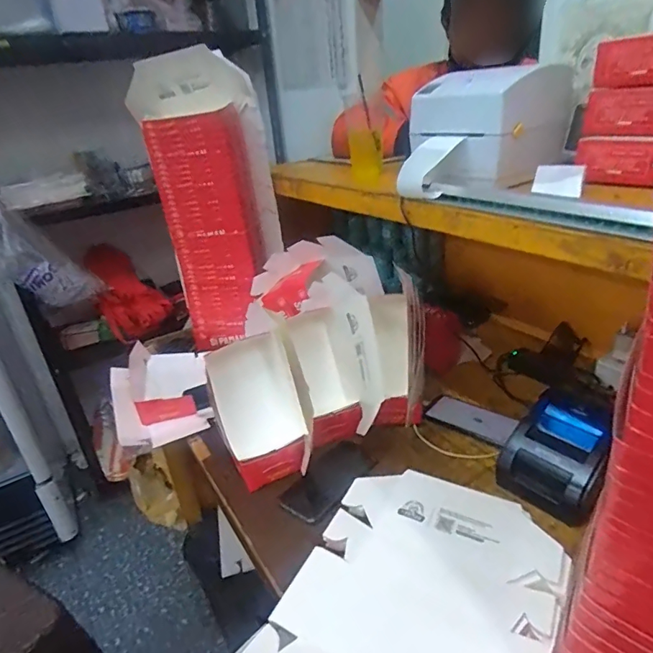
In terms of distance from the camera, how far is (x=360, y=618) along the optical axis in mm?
547

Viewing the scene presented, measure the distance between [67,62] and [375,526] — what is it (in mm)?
1818

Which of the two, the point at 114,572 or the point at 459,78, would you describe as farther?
the point at 114,572

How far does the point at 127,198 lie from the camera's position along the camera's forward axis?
1.705m

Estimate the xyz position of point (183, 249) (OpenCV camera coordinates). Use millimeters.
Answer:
(-337, -182, 1112)

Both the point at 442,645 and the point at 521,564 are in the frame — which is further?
the point at 521,564

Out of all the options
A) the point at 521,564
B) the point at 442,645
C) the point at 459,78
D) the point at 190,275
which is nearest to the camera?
the point at 442,645

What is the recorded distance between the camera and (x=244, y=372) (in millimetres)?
786

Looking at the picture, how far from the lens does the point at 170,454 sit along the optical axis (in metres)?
1.777

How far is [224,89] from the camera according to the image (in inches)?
39.01

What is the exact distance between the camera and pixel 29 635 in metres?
0.792

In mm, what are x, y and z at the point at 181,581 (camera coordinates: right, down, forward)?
(-473, 832, 1539)

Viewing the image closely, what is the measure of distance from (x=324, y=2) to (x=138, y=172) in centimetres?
89.1

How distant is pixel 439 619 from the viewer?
542mm

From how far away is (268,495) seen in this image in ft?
2.756

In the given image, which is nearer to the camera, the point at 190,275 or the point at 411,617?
the point at 411,617

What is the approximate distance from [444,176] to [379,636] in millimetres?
618

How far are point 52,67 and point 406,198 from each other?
1466mm

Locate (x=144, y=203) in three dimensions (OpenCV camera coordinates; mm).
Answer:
(-698, -473, 1808)

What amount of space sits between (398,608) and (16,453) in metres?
1.489

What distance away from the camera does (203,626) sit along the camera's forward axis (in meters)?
1.401

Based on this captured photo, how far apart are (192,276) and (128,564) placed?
1101mm

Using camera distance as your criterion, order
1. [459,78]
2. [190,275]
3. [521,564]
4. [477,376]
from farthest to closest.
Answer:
[190,275], [477,376], [459,78], [521,564]
